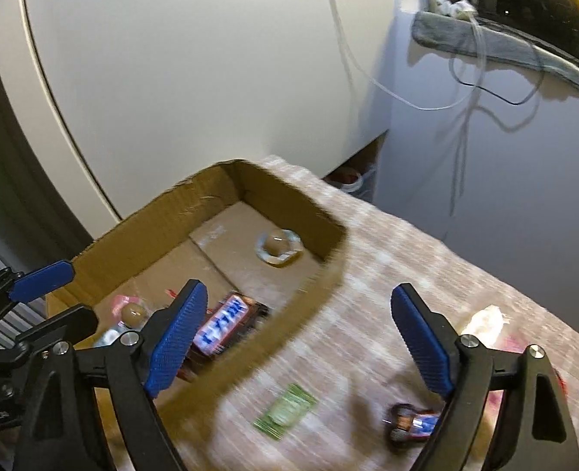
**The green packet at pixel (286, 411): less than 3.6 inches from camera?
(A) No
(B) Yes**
A

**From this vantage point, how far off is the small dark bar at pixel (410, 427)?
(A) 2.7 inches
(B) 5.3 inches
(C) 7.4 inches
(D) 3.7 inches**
B

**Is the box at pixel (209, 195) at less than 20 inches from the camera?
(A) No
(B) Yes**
B

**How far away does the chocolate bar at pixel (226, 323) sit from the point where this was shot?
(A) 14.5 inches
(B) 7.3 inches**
B

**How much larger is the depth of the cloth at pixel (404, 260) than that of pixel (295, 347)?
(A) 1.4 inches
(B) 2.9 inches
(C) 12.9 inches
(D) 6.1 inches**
A

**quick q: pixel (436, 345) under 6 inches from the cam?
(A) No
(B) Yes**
B

